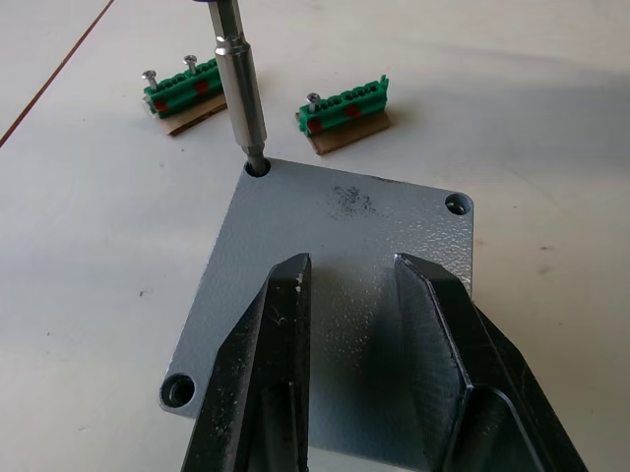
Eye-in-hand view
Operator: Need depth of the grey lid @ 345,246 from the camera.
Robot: Around 0.105 m
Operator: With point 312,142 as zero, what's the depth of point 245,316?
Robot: Around -0.119 m
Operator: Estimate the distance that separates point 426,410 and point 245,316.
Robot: Around 0.039 m
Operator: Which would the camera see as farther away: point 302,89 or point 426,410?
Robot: Point 302,89
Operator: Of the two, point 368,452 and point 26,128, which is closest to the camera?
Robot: Point 368,452
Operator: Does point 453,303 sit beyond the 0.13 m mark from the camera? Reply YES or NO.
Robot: NO
